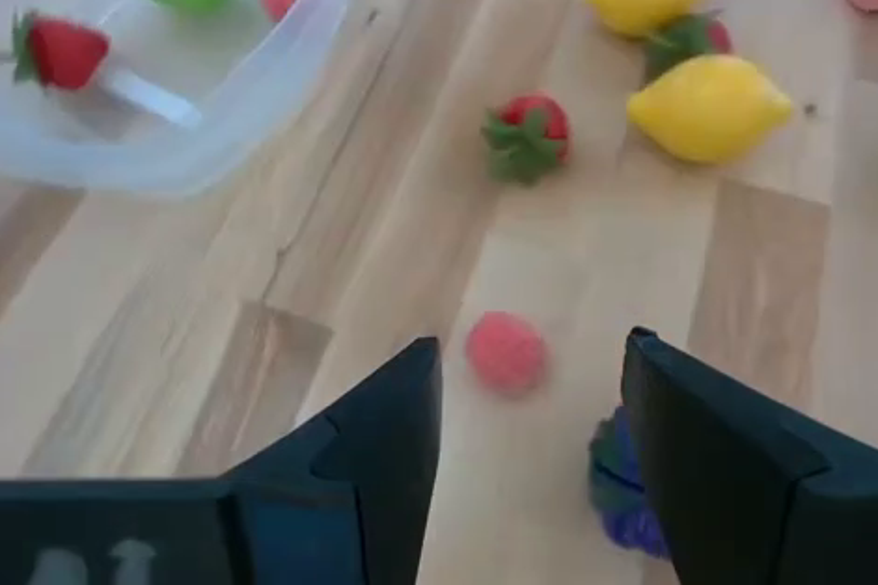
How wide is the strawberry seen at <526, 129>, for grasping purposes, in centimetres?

3.3

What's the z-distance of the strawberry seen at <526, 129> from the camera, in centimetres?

23.8

